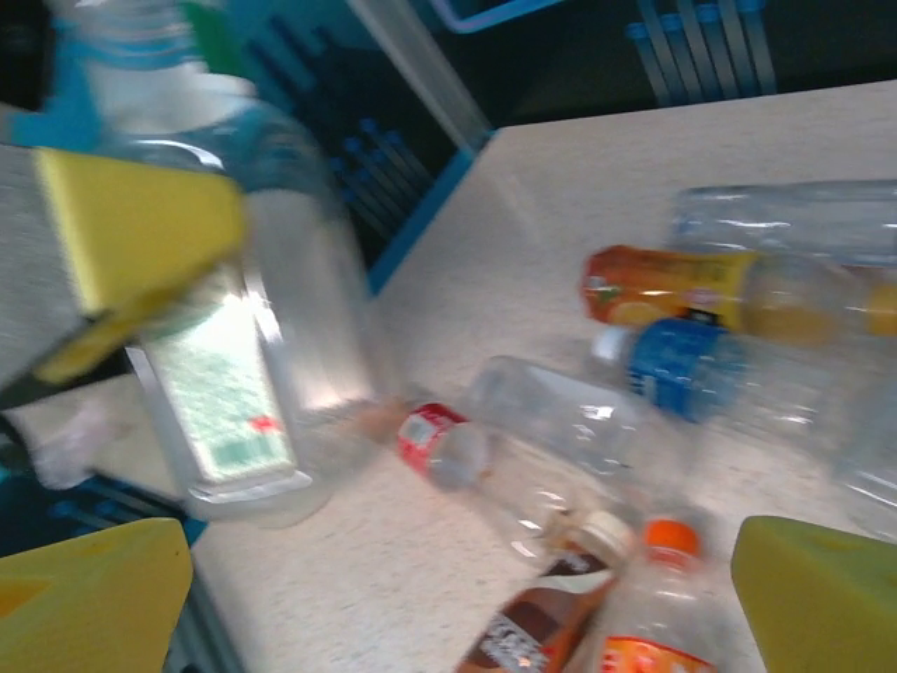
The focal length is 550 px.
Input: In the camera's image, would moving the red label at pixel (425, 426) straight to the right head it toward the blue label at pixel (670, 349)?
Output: yes
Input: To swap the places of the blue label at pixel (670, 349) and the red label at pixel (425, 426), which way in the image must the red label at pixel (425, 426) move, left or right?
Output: right
